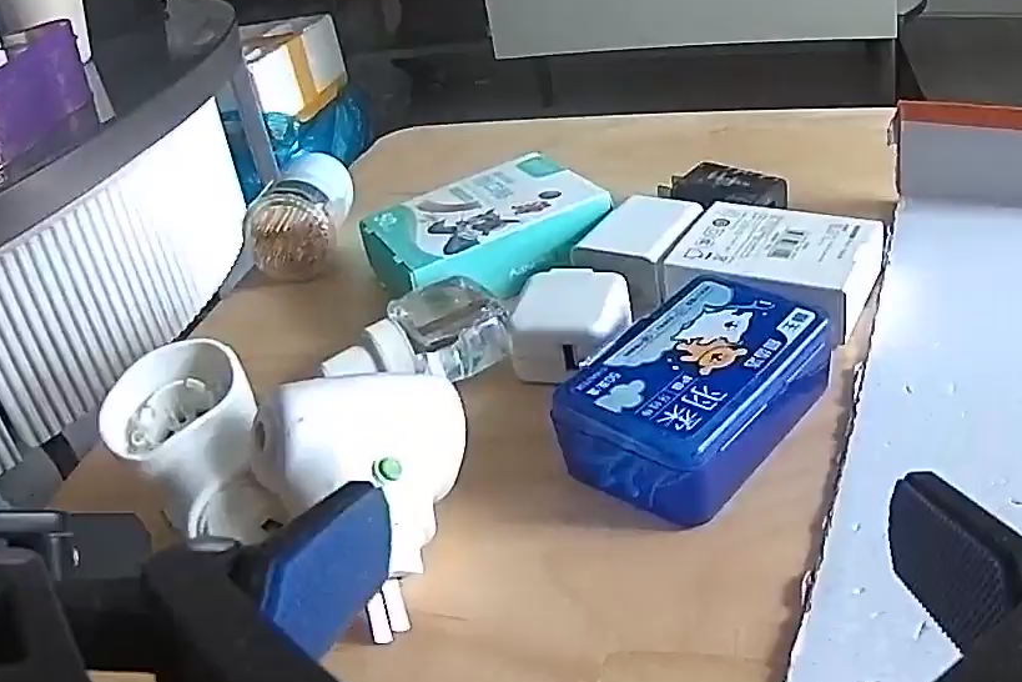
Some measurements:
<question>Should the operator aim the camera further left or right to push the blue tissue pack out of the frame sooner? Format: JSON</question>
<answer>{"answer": "left"}</answer>
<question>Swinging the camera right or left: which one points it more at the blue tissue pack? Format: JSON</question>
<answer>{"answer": "right"}</answer>
